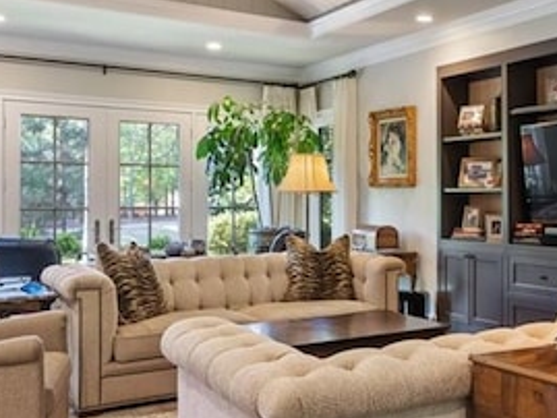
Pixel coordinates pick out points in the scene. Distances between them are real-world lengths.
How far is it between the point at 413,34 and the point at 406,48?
198 mm

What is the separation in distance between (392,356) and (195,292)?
10.5 feet

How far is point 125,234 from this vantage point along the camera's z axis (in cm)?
771

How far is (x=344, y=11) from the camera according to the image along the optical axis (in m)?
6.43

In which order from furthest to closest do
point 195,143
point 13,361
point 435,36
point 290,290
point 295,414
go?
point 195,143 → point 435,36 → point 290,290 → point 13,361 → point 295,414

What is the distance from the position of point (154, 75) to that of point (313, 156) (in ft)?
8.16

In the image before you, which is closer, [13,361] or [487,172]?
[13,361]

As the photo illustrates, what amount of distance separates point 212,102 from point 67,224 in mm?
1963

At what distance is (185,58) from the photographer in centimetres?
796

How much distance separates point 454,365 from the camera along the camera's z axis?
1.96 meters

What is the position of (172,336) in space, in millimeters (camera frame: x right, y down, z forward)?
(-347, 436, 2561)

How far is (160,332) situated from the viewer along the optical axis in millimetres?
4470

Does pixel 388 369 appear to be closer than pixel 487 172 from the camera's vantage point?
Yes

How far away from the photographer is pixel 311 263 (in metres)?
5.31

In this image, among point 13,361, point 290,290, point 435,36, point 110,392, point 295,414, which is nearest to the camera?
point 295,414

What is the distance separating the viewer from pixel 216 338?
234cm

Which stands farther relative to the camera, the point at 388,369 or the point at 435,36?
the point at 435,36

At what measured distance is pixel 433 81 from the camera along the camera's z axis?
21.2 ft

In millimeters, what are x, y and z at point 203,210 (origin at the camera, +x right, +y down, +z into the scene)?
(-769, 15, 8103)

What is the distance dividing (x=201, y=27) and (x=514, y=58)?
2.83 m

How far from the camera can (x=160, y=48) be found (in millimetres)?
7662

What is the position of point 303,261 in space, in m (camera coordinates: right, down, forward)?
(0.20, 0.39, 5.32)

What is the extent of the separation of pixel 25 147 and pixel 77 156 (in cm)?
46
